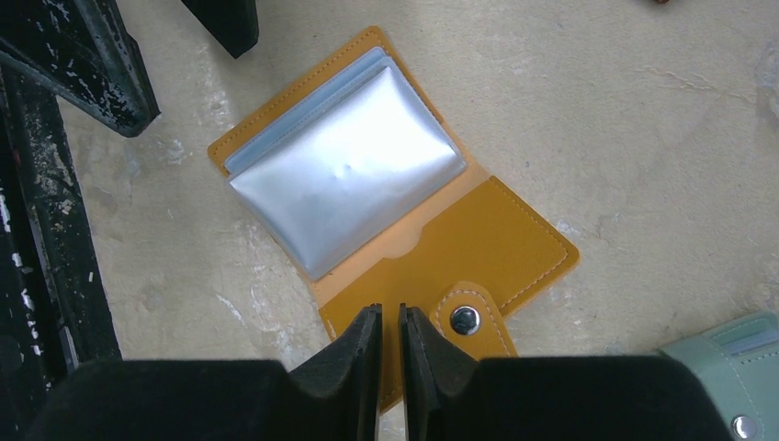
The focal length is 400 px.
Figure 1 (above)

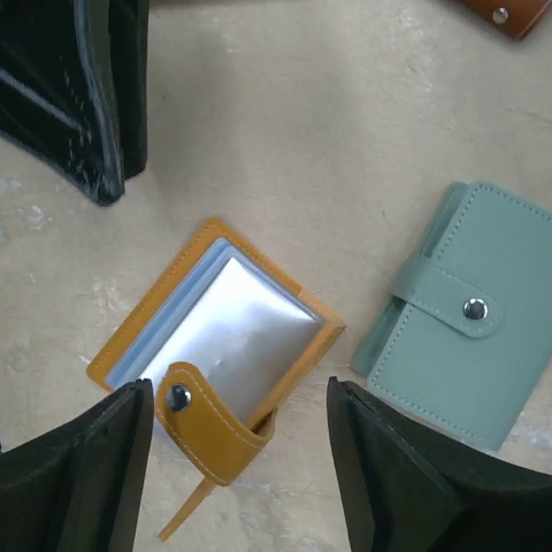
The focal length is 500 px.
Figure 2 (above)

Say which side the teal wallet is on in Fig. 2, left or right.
right
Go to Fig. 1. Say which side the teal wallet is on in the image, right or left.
right
